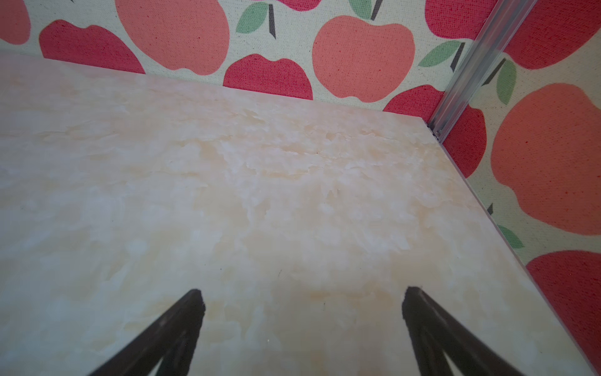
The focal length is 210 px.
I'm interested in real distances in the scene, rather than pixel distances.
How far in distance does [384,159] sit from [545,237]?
222 mm

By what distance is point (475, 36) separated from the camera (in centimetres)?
38.0

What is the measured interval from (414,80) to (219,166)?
411 millimetres

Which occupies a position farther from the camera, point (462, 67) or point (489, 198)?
point (462, 67)

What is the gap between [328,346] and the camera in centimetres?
15.0

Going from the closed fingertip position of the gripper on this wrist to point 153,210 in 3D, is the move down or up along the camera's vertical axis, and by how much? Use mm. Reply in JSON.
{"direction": "up", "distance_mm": 24}

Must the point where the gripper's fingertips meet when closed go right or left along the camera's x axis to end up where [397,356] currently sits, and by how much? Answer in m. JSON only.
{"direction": "right", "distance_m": 0.069}

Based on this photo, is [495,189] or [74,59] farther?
[74,59]

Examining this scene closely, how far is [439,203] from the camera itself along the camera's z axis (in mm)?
268

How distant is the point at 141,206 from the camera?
205 millimetres

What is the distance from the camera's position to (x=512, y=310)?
18.7 centimetres

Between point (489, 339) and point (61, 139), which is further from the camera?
point (61, 139)

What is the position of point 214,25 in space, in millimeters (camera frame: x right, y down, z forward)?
(-157, -262, 379)

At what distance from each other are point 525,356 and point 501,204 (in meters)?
0.243

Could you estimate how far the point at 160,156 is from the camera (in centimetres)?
25.5

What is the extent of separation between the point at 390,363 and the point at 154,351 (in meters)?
0.153

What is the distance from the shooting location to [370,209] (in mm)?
244

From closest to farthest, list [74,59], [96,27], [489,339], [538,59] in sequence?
1. [489,339]
2. [538,59]
3. [96,27]
4. [74,59]

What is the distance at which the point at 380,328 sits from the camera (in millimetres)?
163

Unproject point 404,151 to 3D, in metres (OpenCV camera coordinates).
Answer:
(0.165, -0.045, 0.339)

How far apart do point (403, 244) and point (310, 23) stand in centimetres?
36.9

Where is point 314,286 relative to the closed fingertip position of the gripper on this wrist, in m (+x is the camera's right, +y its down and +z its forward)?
(0.010, 0.032, 0.082)

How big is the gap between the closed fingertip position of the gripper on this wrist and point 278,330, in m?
0.078

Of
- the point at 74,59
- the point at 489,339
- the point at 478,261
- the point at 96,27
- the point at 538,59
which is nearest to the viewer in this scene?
the point at 489,339

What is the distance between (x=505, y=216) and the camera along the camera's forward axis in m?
0.327

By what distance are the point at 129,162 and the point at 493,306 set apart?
1.286 feet

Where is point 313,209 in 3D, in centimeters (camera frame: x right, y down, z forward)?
(1.3, 2.9, 23.2)
